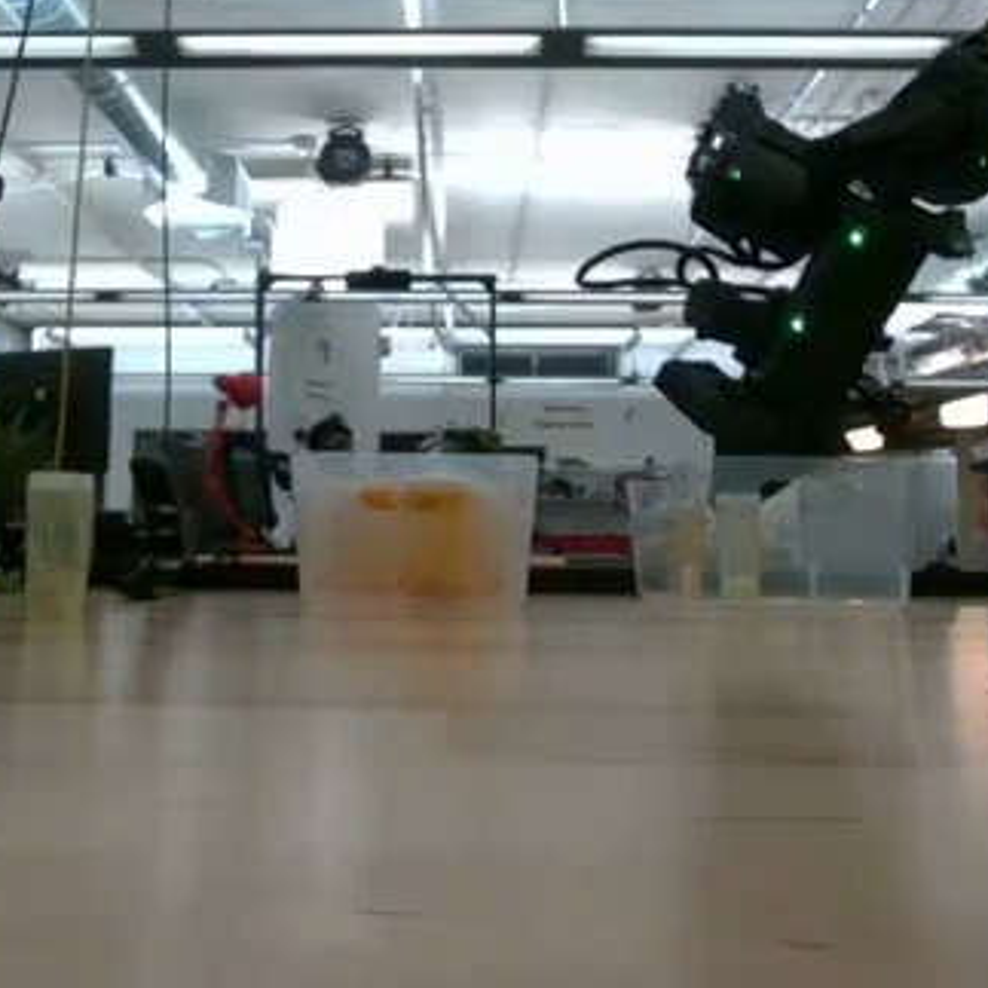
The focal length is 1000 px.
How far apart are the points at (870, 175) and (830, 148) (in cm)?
3.5
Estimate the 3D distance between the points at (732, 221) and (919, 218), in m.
0.108
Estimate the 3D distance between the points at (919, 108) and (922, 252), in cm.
7.5
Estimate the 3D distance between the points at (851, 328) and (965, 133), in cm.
11.4
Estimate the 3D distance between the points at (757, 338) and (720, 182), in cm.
9.6
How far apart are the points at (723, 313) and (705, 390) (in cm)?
8.4
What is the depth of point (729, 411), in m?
0.549
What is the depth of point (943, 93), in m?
0.516
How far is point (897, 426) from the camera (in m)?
0.632
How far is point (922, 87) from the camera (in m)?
0.530
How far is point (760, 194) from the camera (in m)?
0.582
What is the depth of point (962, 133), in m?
0.513
